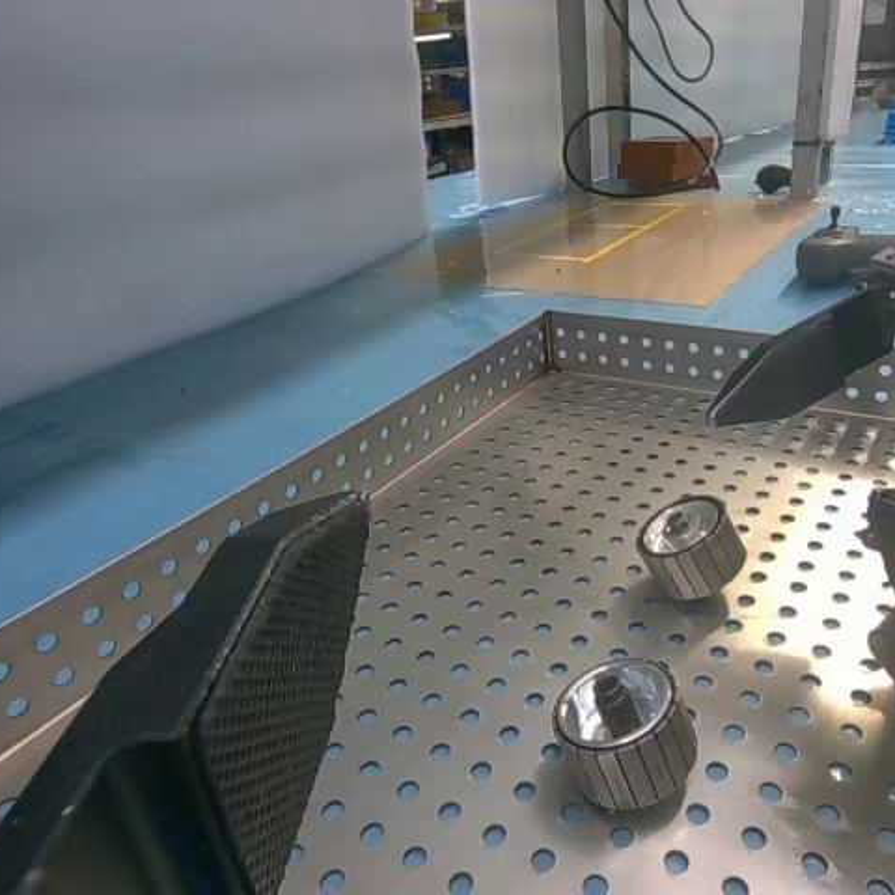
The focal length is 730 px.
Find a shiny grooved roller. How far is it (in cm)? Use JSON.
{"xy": [623, 726], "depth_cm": 18.6}
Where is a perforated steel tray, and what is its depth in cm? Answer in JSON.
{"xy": [515, 474], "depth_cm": 35.7}
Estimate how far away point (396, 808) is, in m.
0.199
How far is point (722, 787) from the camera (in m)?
0.195
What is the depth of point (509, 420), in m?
0.410
